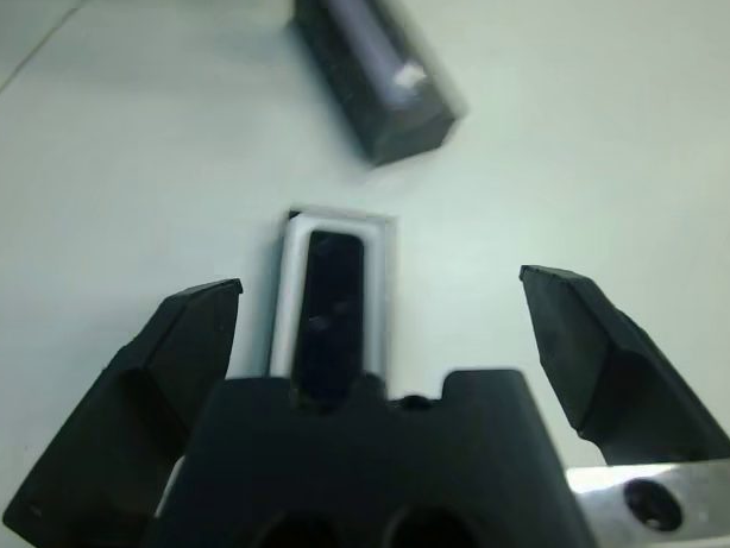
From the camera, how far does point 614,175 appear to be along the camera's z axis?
23.7 centimetres

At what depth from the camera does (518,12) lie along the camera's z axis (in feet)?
0.912

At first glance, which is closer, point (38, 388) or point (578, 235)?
point (38, 388)

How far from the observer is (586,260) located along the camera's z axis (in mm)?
206

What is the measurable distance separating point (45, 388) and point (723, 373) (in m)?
0.342

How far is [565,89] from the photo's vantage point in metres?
0.257

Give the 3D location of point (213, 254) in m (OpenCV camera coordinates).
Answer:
(-0.069, -0.009, 0.165)

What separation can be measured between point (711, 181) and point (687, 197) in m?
0.037

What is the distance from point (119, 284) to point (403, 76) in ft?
0.556

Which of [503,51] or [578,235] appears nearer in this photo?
[578,235]

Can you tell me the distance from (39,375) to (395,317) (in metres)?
0.144

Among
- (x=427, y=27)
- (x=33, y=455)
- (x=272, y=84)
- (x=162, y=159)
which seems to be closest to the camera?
(x=33, y=455)

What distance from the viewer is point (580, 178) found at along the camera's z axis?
229 mm

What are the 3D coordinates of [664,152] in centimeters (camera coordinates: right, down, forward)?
(22.2, -9.0, 25.6)

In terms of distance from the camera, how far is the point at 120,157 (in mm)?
173

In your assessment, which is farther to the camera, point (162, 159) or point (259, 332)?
point (162, 159)

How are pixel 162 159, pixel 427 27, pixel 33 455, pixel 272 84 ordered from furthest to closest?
pixel 427 27, pixel 272 84, pixel 162 159, pixel 33 455

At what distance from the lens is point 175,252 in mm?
162

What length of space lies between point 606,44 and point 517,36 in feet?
0.289

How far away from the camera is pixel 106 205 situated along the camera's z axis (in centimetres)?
16.3

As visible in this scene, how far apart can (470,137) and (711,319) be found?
19.1 cm

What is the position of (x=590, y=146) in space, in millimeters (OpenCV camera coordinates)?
(155, -87, 241)

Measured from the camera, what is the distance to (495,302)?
0.605 feet
